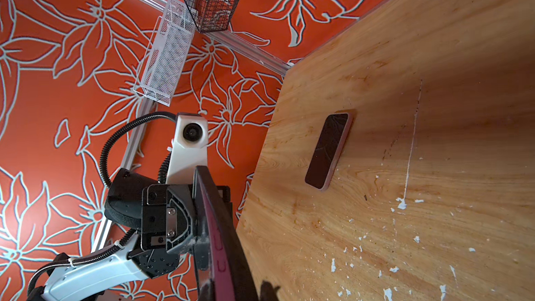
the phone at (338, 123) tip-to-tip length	15.0 centimeters
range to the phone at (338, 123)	45.8 centimeters
